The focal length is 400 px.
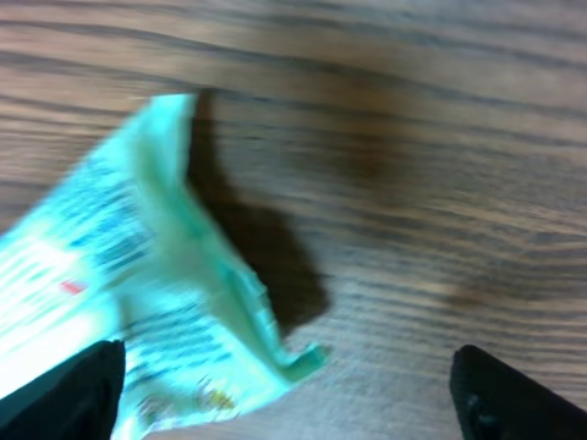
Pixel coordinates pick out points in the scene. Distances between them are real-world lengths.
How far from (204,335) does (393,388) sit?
6.3 cm

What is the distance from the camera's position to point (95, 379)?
0.269 ft

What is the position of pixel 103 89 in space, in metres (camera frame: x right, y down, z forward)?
(-0.048, -0.033, 0.099)

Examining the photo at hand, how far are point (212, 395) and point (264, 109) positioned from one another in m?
0.072

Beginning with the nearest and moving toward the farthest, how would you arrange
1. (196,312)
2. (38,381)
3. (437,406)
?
(38,381) < (196,312) < (437,406)

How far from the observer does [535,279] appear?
0.339 ft

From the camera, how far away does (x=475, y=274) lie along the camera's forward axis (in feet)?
0.344

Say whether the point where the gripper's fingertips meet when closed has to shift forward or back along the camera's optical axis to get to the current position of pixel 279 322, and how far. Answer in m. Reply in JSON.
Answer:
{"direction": "forward", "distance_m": 0.022}

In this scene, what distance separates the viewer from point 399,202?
0.100 meters

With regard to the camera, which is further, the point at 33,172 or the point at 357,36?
the point at 33,172

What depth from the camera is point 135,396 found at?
0.099m

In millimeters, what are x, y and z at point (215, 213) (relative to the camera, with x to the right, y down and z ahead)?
(-21, -2, 107)

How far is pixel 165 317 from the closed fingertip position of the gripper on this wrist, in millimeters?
31

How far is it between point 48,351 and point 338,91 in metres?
0.097

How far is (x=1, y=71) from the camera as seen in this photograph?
100mm

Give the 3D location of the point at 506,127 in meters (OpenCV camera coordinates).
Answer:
(0.049, -0.021, 0.091)

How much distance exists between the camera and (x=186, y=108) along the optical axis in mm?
98

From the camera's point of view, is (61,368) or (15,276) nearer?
(61,368)

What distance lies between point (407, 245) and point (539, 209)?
0.107ft

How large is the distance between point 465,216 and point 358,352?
1.96 inches

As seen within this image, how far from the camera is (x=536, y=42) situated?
3.33 inches

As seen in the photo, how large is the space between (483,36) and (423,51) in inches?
0.50

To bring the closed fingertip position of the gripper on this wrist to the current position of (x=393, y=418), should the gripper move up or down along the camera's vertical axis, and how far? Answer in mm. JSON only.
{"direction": "down", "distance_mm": 28}

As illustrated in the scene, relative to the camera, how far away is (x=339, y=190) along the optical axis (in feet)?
0.332

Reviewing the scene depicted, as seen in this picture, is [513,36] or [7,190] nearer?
[513,36]

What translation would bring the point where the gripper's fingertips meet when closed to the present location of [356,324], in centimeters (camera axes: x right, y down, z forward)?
(1.9, -0.4, 1.9)

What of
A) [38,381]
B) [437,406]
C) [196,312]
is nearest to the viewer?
[38,381]
